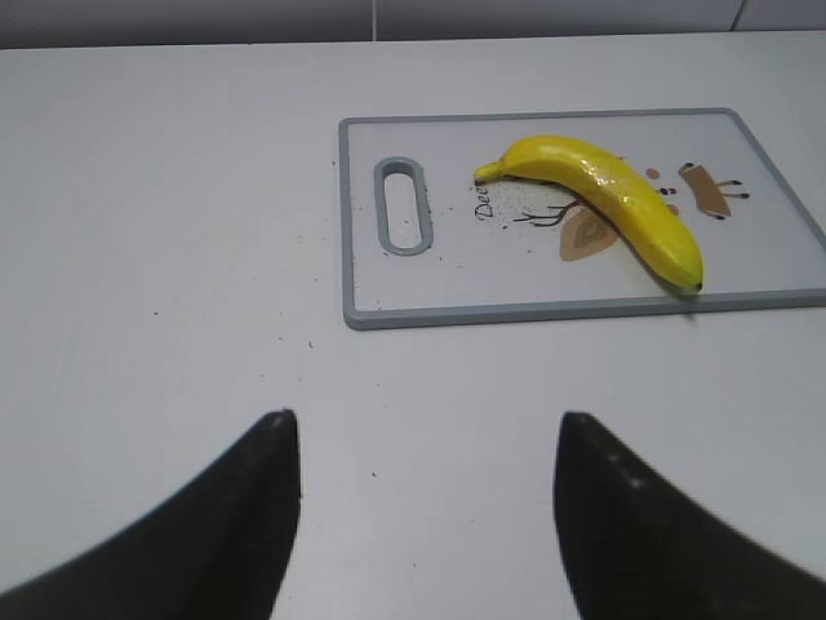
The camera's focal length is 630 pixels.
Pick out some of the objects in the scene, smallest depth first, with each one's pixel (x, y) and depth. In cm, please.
- gray cutting board: [423, 246]; 45.7 cm
- yellow banana: [593, 172]; 47.0 cm

